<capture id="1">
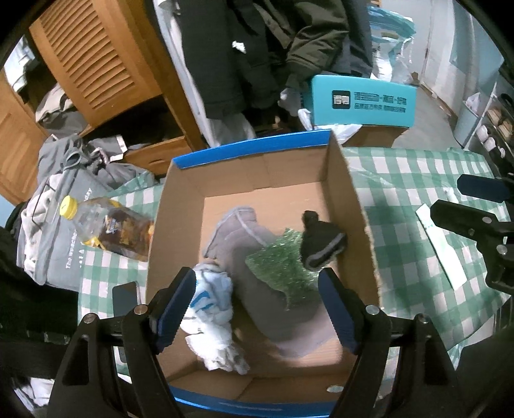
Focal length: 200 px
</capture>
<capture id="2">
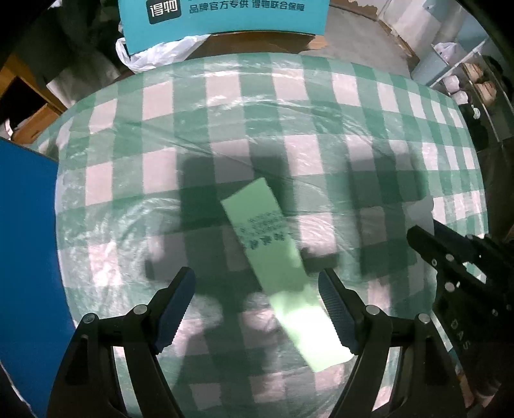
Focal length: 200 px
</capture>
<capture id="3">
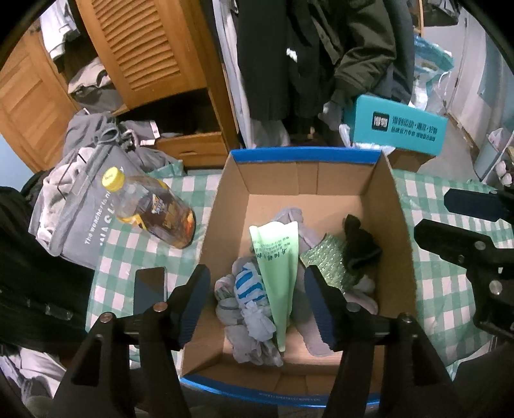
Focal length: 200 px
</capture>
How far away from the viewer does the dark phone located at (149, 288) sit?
about 31.1 cm
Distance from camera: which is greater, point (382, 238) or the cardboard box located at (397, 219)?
point (382, 238)
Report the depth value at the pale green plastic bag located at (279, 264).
about 21.8 cm
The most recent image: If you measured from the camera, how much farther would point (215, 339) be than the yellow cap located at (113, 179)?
about 3.3 cm
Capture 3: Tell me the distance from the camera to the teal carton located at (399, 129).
about 40.0 cm
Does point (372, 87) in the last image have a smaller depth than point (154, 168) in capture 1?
yep
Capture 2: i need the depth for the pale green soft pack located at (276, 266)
about 14.1 cm
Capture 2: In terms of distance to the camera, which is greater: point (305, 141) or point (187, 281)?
point (305, 141)
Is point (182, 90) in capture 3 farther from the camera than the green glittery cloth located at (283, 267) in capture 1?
yep
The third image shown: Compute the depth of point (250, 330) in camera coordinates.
about 19.7 cm
